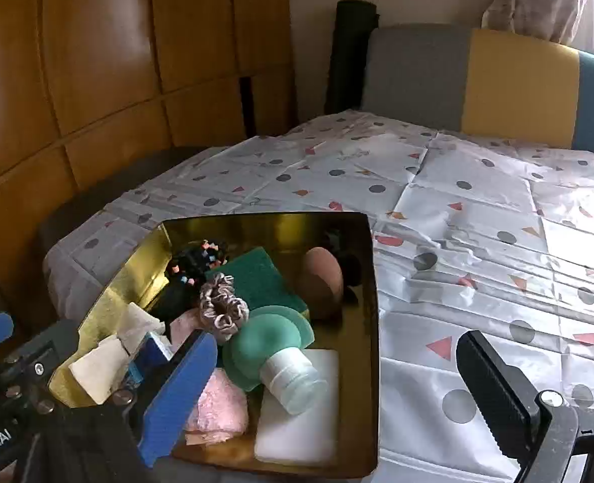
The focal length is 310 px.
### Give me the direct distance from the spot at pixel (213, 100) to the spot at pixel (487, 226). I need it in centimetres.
108.9 centimeters

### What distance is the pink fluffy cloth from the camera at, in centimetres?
18.9 centimeters

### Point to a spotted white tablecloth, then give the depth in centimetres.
(539, 254), 32.5 centimeters

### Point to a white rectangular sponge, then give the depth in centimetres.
(298, 426), 18.9 centimeters

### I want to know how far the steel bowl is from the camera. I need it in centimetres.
not in this picture

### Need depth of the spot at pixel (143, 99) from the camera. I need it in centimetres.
86.1 centimeters

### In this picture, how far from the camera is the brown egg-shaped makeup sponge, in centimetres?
27.5 centimeters

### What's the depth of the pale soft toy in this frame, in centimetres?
not in view

